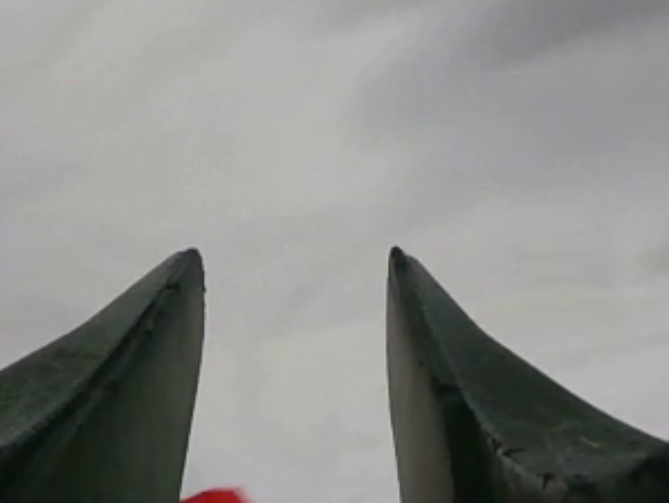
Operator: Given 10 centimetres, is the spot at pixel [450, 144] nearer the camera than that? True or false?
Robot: False.
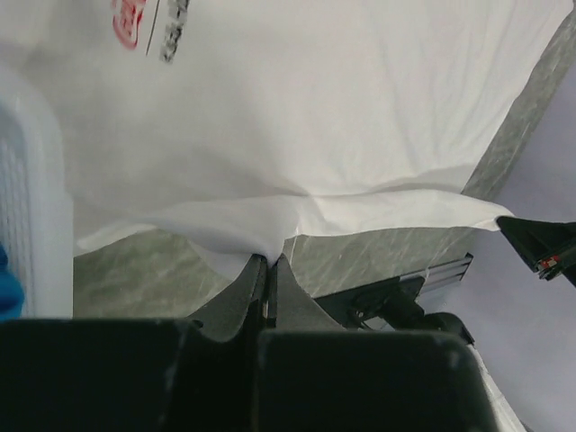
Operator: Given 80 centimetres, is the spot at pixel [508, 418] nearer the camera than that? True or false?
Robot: True.
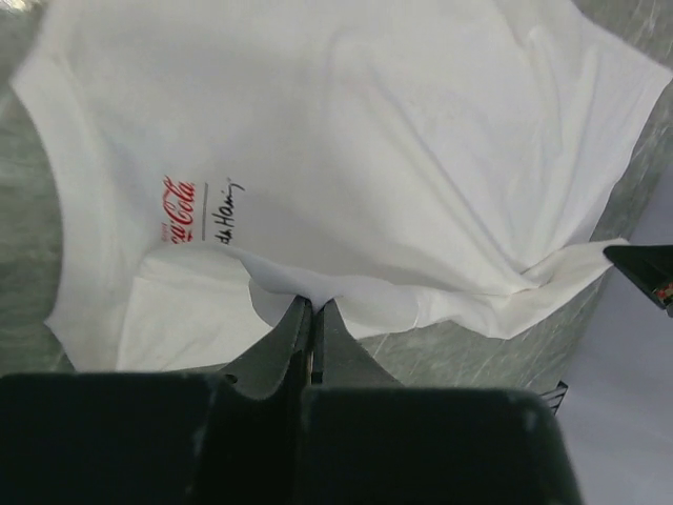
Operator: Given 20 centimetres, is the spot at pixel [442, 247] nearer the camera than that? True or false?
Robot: False.
